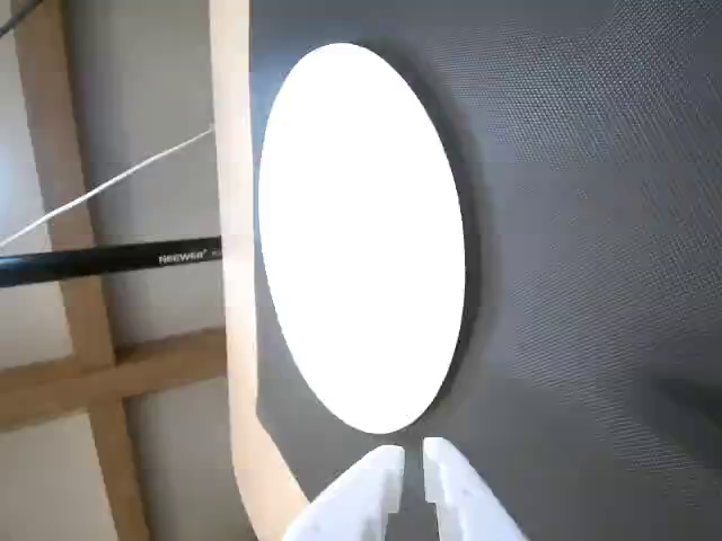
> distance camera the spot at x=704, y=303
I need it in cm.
11.9cm
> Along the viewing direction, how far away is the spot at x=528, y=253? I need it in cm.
15.8cm
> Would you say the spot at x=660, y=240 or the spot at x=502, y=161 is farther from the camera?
the spot at x=502, y=161
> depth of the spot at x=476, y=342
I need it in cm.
18.1cm
